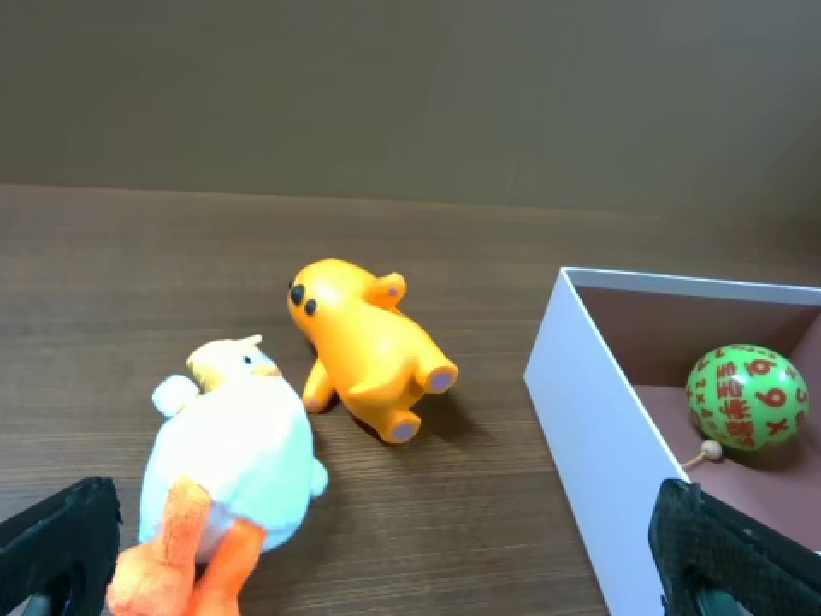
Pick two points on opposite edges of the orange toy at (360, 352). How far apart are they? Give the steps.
Actual size ≈ 13.0 cm
Edges: (308, 265), (411, 437)
Apparent size = √((411 − 308)² + (437 − 265)²) = 200 px
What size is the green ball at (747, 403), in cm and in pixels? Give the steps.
Actual size ≈ 6.3 cm
Edges: (747, 344), (747, 449)
Apparent size = 449 − 344 = 105 px
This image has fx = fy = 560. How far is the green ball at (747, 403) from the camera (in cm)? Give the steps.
Distance from the camera = focal length × actual size / apparent size = 560 × 6.3 / 105 = 33.6 cm
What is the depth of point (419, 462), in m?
0.32
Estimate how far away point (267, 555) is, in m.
0.26
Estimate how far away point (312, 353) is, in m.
0.39
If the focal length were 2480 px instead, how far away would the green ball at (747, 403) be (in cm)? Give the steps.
Distance from the camera = focal length × actual size / apparent size = 2480 × 6.3 / 105 = 148.8 cm
